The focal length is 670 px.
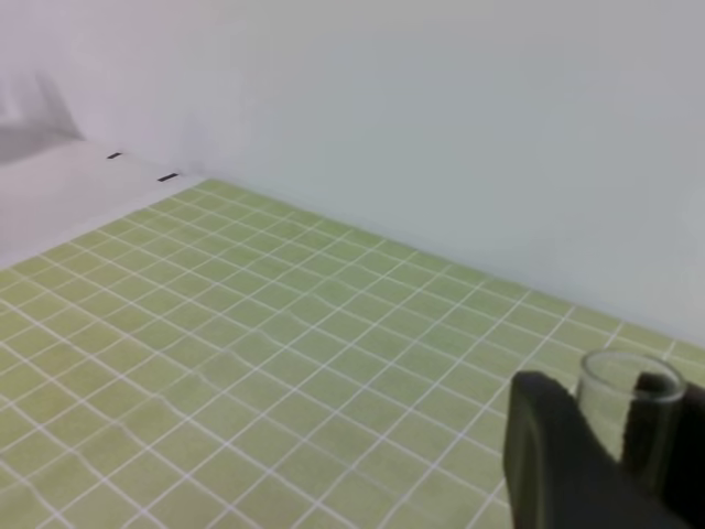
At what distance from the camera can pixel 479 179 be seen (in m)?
0.684

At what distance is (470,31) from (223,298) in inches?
13.93

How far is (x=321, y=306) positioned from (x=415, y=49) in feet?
0.891

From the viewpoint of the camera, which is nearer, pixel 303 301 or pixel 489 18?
pixel 489 18

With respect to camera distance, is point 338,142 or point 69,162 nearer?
point 338,142

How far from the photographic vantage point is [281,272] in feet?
2.417

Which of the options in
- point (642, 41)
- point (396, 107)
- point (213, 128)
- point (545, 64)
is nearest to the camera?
point (642, 41)

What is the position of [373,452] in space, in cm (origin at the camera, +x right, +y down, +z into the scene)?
(2.5, 12.8, 51.0)

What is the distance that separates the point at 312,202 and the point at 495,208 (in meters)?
0.260

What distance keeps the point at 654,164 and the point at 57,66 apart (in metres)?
0.941

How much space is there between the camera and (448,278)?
717mm

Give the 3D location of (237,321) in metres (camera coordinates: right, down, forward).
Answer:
(-0.102, 0.037, 0.661)

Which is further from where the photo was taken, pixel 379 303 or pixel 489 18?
pixel 379 303

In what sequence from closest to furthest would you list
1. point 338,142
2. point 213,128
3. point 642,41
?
point 642,41
point 338,142
point 213,128

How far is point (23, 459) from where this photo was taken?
515mm

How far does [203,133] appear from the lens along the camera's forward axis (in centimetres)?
94.2

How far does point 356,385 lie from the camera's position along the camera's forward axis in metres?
0.576

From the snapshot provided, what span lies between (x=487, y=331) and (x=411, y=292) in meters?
0.095

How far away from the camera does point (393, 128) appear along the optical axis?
72.3cm

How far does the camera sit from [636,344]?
61.9 cm

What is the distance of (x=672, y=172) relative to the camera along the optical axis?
0.562m

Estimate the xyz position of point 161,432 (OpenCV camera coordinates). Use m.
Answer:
(-0.142, 0.118, 0.534)

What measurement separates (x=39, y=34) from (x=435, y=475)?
99.5 cm
